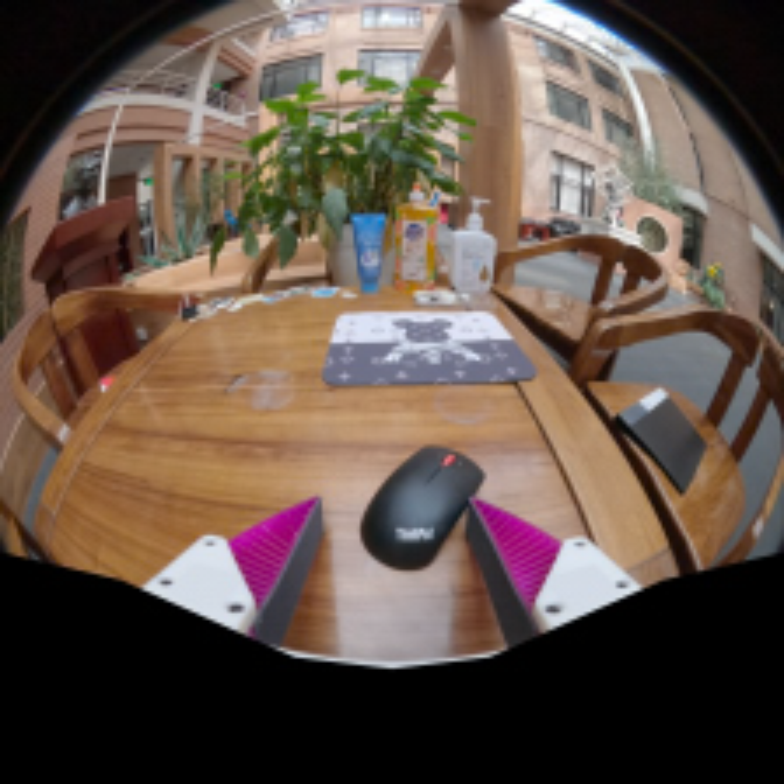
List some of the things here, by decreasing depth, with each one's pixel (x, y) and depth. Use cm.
wooden chair: [561, 320], 92.9 cm
white pump bottle: [474, 260], 54.8 cm
blue tube: [369, 229], 52.4 cm
yellow liquid bottle: [414, 222], 50.5 cm
gray mouse pad: [369, 348], 39.4 cm
black computer mouse: [411, 516], 16.8 cm

